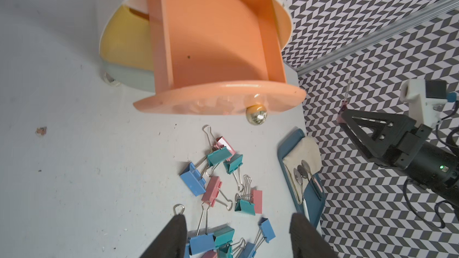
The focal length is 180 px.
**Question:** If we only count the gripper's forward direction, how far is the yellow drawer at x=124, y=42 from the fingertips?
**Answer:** About 5.4 inches.

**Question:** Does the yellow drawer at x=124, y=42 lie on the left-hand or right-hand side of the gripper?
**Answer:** Left.

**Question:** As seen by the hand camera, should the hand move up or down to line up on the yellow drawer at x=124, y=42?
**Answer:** Up.

